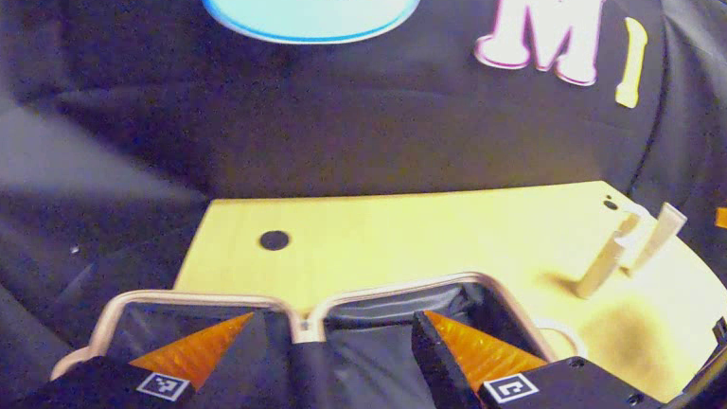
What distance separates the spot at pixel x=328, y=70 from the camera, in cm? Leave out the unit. 36.4
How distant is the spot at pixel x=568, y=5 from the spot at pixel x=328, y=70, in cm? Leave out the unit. 46.6
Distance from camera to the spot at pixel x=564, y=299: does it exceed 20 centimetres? Yes.
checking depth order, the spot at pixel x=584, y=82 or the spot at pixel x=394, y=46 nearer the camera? spot at pixel x=394, y=46
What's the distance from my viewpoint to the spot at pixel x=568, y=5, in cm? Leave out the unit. 33.3
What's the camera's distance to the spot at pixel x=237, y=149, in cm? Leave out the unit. 42.5
